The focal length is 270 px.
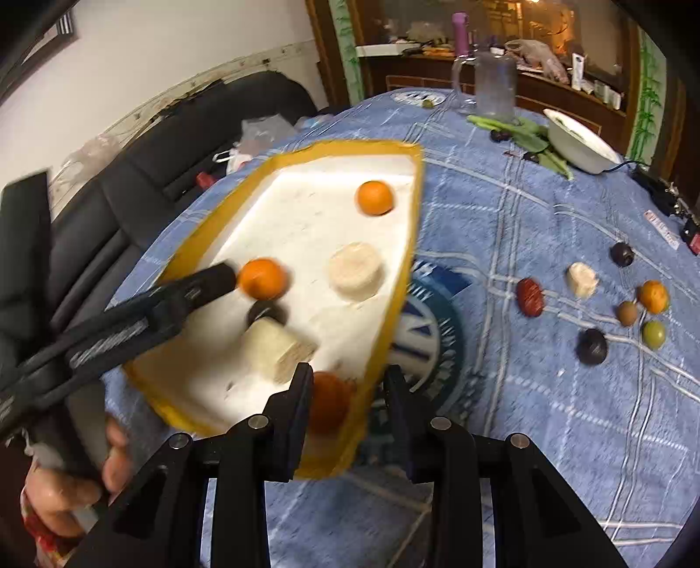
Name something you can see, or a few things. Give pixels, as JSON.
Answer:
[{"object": "glass jug", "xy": [495, 88]}, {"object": "white bowl", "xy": [578, 144]}]

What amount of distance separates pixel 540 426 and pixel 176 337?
27.7cm

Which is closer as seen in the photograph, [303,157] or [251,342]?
[251,342]

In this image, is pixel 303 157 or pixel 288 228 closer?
pixel 288 228

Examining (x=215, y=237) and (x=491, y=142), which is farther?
(x=491, y=142)

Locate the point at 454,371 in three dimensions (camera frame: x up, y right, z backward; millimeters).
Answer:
(-42, 65, -149)

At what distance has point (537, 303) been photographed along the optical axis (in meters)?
0.151

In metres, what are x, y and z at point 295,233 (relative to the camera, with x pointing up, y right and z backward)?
(0.065, -0.048, -0.245)

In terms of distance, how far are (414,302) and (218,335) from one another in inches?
5.84

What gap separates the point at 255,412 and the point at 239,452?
3.87 inches

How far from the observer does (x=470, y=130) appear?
34.1 centimetres

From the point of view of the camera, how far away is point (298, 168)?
0.979 ft

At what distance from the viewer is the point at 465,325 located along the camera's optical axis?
163 millimetres

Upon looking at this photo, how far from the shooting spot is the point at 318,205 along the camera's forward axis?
0.864 feet

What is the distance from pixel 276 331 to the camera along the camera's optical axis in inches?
6.54

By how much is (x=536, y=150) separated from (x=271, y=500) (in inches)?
19.85

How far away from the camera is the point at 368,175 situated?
0.269 meters

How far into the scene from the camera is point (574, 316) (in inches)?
5.85
